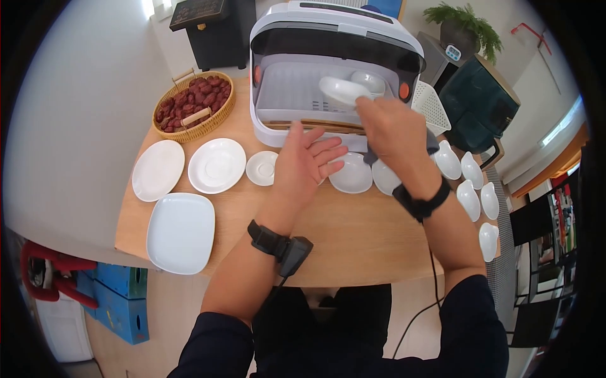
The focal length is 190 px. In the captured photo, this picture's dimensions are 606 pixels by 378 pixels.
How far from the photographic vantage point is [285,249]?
296mm

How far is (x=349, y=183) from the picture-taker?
0.39m

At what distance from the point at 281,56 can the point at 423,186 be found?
1.708 ft

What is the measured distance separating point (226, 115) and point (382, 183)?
0.43 meters

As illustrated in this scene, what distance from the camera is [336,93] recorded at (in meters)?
0.32

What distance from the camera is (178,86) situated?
49.4cm

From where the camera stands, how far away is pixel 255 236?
11.40 inches

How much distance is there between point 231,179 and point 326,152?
206 millimetres

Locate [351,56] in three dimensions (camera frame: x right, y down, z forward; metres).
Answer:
(0.146, -0.373, 0.430)

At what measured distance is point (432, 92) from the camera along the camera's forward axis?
454 millimetres

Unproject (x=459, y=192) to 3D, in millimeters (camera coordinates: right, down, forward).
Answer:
(431, 6, 387)

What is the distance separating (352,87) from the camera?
0.31 m

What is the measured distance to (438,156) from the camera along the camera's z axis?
0.44 metres

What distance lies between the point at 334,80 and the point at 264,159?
0.22 m

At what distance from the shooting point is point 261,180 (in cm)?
40.0

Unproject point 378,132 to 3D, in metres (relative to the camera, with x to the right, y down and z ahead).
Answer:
(0.108, -0.079, 0.237)

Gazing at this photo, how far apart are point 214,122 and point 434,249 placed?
569 mm
